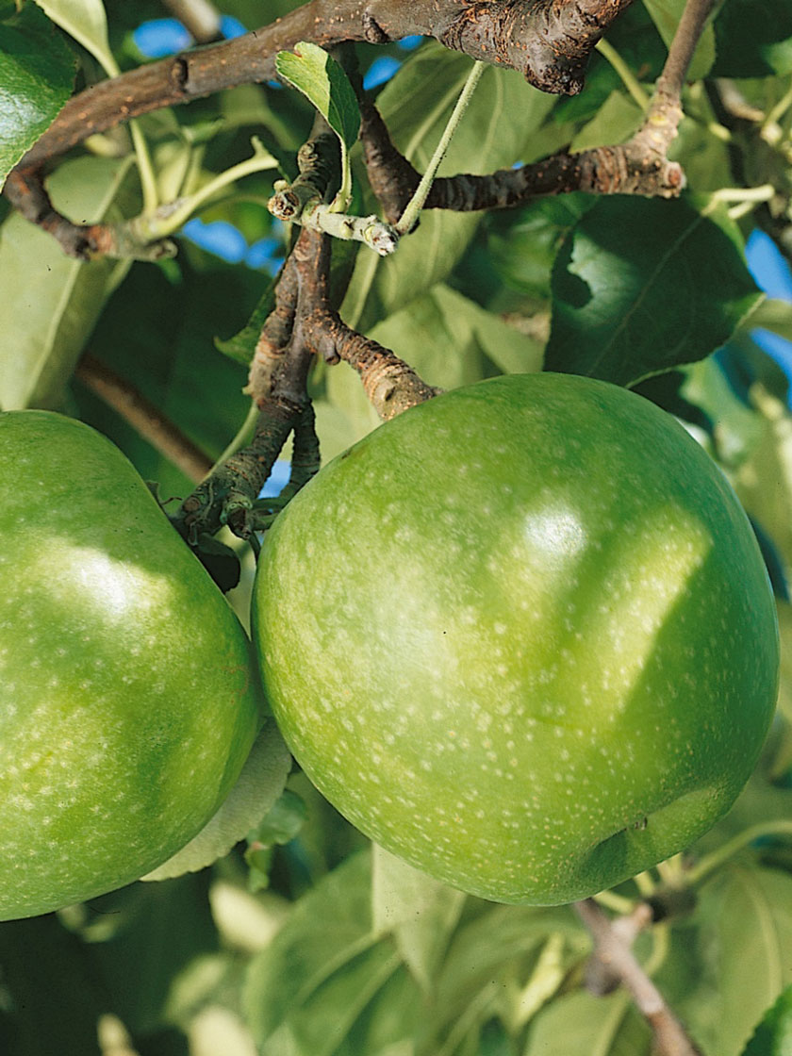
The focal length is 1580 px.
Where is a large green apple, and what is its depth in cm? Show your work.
Pixel: (519, 635)
Opposite edges: (338, 458), (710, 826)
Apparent size = √((710 − 338)² + (826 − 458)²) = 523 px
Real size ≈ 6.6 cm
Distance from the camera = focal length × real size ÷ apparent size = 1580 × 6.6 ÷ 523 = 19.9 cm
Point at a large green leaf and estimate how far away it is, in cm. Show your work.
Pixel: (465, 153)
Opposite edges: (368, 328), (490, 67)
Apparent size = √((490 − 368)² + (328 − 67)²) = 288 px
Real size ≈ 5.2 cm
Distance from the camera = focal length × real size ÷ apparent size = 1580 × 5.2 ÷ 288 = 28.5 cm
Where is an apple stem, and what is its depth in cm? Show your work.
Pixel: (439, 155)
Opposite edges: (402, 235), (480, 61)
Apparent size = √((480 − 402)² + (235 − 61)²) = 191 px
Real size ≈ 2.5 cm
Distance from the camera = focal length × real size ÷ apparent size = 1580 × 2.5 ÷ 191 = 20.7 cm
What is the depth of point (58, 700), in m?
0.20
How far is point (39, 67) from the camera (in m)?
0.24
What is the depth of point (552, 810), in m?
0.20
